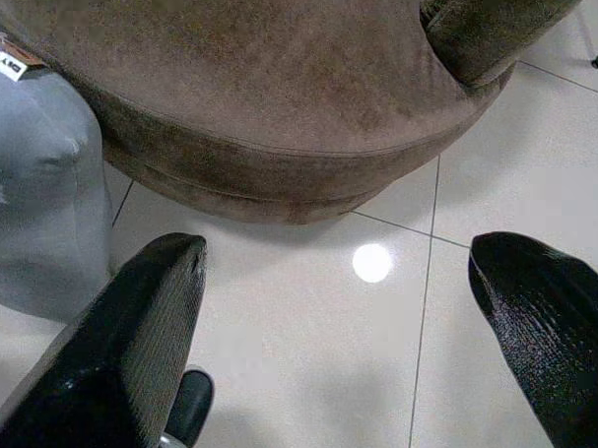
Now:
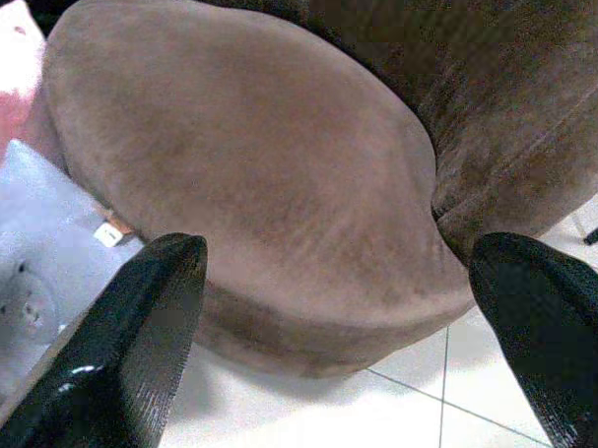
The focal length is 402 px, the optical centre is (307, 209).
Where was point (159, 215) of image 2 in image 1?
[72, 36]
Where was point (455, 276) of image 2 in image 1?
[446, 92]
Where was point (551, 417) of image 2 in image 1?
on the gripper
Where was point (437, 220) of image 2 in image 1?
[427, 25]
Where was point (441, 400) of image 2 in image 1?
[430, 235]
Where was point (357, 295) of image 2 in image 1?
[330, 120]
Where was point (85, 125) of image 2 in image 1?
out of view
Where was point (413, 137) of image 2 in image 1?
out of view
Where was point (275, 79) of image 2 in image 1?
out of view
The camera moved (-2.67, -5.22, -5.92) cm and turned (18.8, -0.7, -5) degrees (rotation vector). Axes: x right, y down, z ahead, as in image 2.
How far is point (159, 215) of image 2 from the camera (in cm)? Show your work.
Match in image 1: (72, 36)
Lens distortion: small
Corrected for the turn = (72, 36) rotated by (-18.8, 0.7, 5) degrees = (107, 161)
Shift in y = 161 - 215 = -54 px
Pixels from centre = 161 - 209 = -48 px
Depth = (focal length * move down - pixels from centre * move ahead) / shift = (402 * (-5.22) - (-48) * (-5.92)) / (-54) = (-2098.44 - 284.16) / (-54) = -2382.6 / (-54) = 44.1 cm
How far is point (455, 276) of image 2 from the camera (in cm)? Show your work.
Match in image 1: (446, 92)
Lens distortion: small
Corrected for the turn = (446, 92) rotated by (-18.8, 0.7, 5) degrees = (450, 239)
Shift in y = 239 - 276 = -37 px
Pixels from centre = 239 - 209 = 30 px
Depth = (focal length * move down - pixels from centre * move ahead) / shift = (402 * (-5.22) - 30 * (-5.92)) / (-37) = (-2098.44 - (-177.6)) / (-37) = -1920.84 / (-37) = 51.9 cm
